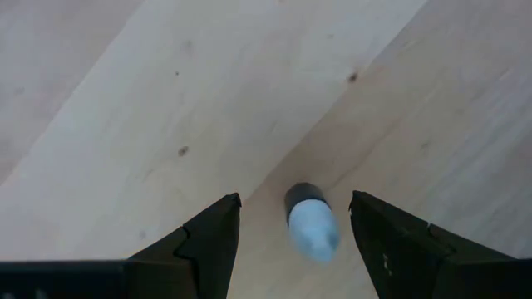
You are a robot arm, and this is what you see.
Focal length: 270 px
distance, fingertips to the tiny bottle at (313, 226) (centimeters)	2
